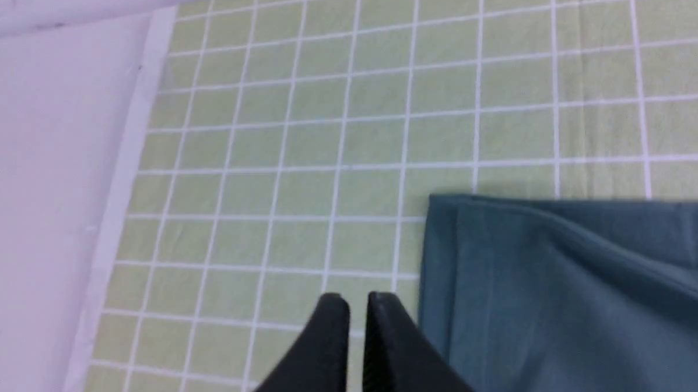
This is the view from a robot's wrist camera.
Give me the range from the camera to the spot at x=501, y=128. In mm, please. Just the number.
Answer:
335
Tell me which of the spot at x=555, y=256 and the spot at x=247, y=258 is more distant from the lens.
Answer:
spot at x=247, y=258
Give me the range from the camera to the spot at x=615, y=53. In mm, please. Just the number.
Answer:
325
